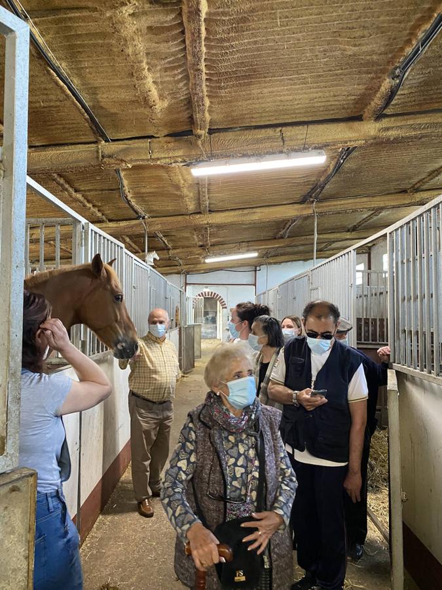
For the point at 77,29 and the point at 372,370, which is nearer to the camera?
the point at 77,29

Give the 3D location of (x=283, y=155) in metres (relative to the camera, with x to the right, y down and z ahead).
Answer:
(0.63, -1.41, 3.98)

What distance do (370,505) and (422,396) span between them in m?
1.37

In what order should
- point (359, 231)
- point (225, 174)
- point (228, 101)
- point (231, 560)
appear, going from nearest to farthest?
point (231, 560) → point (228, 101) → point (225, 174) → point (359, 231)

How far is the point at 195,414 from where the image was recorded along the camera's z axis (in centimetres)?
148

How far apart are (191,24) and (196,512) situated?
2471mm

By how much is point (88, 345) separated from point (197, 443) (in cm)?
157

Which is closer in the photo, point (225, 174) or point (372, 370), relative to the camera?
point (372, 370)

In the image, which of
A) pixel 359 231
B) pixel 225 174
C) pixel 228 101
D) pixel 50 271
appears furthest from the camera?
pixel 359 231

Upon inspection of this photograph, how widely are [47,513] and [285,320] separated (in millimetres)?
3257

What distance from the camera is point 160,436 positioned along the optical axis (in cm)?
330

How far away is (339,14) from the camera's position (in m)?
2.31

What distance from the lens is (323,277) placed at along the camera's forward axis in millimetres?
4941

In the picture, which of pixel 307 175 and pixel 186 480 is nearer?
pixel 186 480

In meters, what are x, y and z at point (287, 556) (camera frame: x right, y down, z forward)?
(0.24, 0.94, 1.42)

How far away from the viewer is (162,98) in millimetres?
3070

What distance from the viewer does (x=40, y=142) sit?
145 inches

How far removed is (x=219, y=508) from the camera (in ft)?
4.51

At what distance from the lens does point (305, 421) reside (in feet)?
6.88

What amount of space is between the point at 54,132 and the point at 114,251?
1.20 metres

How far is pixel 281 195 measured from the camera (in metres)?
6.27

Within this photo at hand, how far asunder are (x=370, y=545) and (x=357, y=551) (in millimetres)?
206

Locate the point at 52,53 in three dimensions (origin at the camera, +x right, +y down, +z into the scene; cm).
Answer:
(-107, -153, 250)
